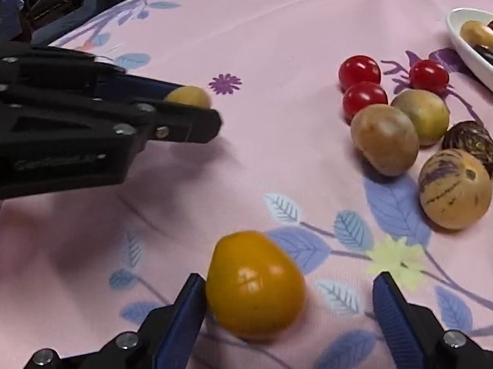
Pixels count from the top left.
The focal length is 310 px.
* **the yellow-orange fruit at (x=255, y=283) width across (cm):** 4
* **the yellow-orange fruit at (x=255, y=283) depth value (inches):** 4
